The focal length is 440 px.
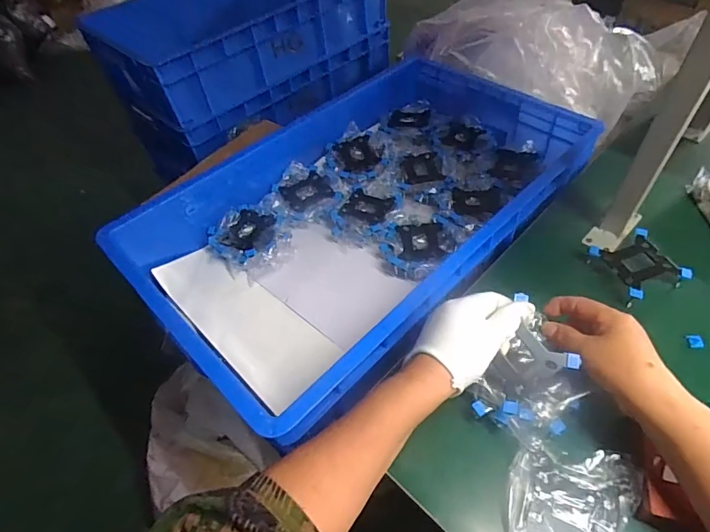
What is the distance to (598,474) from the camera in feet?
1.302

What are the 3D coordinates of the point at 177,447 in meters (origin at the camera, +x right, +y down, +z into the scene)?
(-0.321, 0.330, 0.808)

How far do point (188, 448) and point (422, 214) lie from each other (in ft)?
1.933

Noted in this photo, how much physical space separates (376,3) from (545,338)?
1062 millimetres

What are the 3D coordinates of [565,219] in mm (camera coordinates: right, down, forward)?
(300, -67, 611)

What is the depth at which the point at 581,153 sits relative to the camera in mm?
646

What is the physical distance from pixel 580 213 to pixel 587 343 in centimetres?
26.7

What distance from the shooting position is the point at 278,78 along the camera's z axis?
1069 mm

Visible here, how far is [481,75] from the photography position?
0.783 m

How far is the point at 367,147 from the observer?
771 millimetres

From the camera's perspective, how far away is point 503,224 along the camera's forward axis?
567mm

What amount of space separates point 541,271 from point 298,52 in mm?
824

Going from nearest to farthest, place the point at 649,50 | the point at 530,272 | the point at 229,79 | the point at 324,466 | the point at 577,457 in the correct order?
the point at 324,466
the point at 577,457
the point at 530,272
the point at 649,50
the point at 229,79

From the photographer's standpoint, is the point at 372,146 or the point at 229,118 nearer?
the point at 372,146

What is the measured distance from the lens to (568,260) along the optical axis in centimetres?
56.3

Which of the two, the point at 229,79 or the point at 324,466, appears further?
the point at 229,79

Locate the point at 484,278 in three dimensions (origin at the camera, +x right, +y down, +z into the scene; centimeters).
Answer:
(16.9, 1.6, 56.7)

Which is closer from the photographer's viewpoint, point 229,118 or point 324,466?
point 324,466

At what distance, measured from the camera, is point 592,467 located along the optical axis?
398 millimetres

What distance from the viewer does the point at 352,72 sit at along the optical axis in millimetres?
1216

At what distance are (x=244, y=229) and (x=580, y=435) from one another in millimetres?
524

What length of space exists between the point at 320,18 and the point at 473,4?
35.8 centimetres

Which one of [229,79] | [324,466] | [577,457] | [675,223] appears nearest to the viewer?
[324,466]
